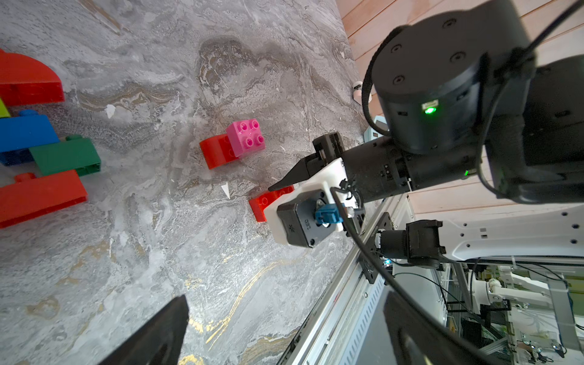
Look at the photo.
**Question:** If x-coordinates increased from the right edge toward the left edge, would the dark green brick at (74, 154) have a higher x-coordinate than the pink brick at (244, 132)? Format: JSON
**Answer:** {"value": "yes"}

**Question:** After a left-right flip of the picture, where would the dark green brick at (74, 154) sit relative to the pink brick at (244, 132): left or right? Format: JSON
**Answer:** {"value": "right"}

